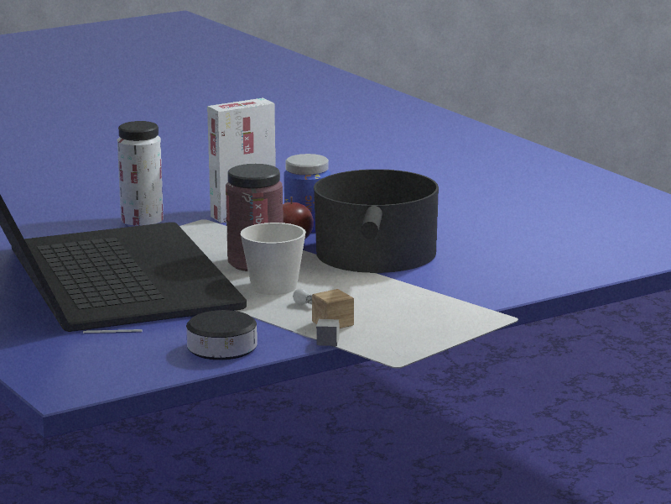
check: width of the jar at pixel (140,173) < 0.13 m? yes
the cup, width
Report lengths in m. around 0.07 m
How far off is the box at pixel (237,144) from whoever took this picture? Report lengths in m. around 2.93 m
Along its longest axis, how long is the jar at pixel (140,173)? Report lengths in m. around 0.15 m
